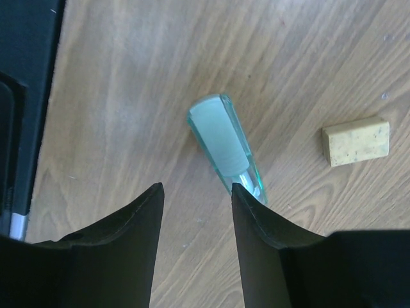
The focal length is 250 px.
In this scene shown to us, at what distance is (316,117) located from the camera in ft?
0.488

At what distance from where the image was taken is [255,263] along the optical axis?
76 mm

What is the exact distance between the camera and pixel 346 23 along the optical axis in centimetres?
12.5

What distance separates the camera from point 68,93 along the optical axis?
15.1cm

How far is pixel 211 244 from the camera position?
20.2cm

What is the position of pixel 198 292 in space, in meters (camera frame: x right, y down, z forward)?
(-0.008, 0.129, 0.234)

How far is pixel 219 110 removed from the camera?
0.138 m

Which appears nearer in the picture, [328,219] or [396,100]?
[396,100]

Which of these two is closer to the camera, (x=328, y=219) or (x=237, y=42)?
(x=237, y=42)

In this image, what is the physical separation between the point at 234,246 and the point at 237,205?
0.316 ft

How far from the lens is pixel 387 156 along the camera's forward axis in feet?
0.517

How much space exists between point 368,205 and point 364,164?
0.035m

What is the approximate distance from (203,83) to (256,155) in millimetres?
57

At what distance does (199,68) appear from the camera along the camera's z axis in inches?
5.50

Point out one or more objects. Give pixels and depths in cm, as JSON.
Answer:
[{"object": "highlighter", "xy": [221, 138], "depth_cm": 14.4}, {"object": "eraser", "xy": [355, 141], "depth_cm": 14.0}]

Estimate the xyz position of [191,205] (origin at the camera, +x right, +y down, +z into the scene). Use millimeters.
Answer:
(-11, 37, 186)

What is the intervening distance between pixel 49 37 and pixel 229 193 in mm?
140

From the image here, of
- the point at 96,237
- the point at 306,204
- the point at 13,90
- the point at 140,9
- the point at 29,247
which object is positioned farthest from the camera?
the point at 306,204
